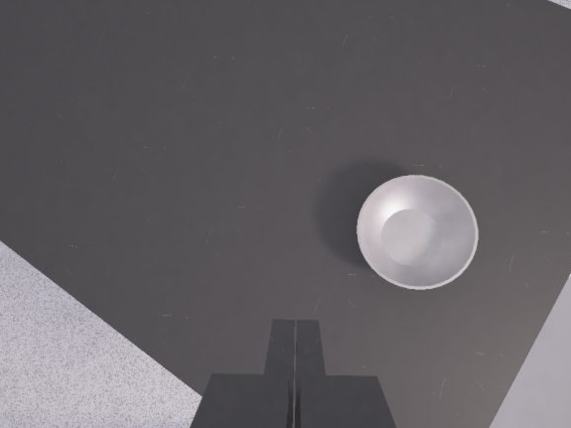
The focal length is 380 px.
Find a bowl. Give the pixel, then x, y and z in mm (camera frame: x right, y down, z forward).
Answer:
[417,231], at (154, 21, 433)

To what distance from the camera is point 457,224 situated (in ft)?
1.362

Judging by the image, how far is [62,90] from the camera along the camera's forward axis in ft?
1.850

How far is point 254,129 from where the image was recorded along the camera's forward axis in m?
0.504

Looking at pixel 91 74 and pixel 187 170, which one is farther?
pixel 91 74

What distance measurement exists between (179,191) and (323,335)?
256 millimetres

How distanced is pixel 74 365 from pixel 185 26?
1289 millimetres

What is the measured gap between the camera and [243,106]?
0.516 m

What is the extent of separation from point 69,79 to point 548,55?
652 millimetres

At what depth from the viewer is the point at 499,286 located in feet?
1.335

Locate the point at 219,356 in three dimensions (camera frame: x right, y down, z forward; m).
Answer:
(-0.075, 0.164, 0.428)

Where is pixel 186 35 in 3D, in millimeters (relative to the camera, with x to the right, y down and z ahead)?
(-142, -255, 562)

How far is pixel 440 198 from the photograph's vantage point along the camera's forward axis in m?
0.424

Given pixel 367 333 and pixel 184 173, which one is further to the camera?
pixel 184 173

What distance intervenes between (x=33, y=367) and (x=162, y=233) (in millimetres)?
1289

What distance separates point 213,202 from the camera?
1.585 feet

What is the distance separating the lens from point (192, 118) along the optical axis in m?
0.522

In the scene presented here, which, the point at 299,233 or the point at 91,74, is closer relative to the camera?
the point at 299,233
